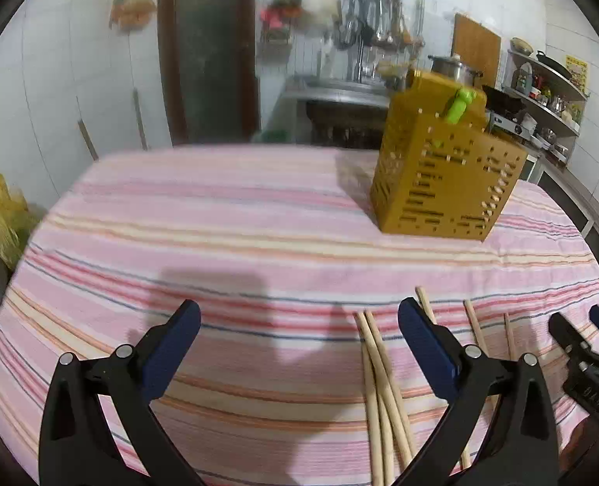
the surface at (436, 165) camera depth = 18 cm.
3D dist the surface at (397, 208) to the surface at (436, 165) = 6 cm.
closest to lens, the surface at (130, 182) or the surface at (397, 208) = The surface at (397, 208).
